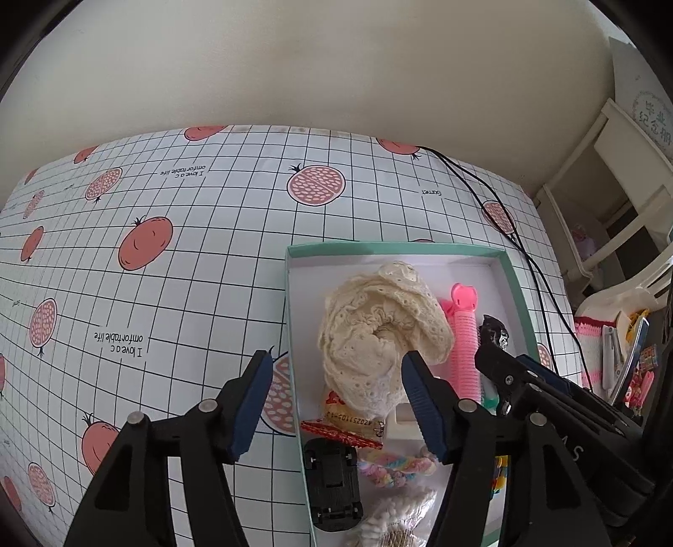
The z-distance from the camera to point (195,358) is 182 mm.
The z-distance from the camera to point (475,255) is 245 mm.
The z-distance from the camera to point (292,116) is 358 mm.
The z-distance from the camera to point (157,191) is 244 mm.
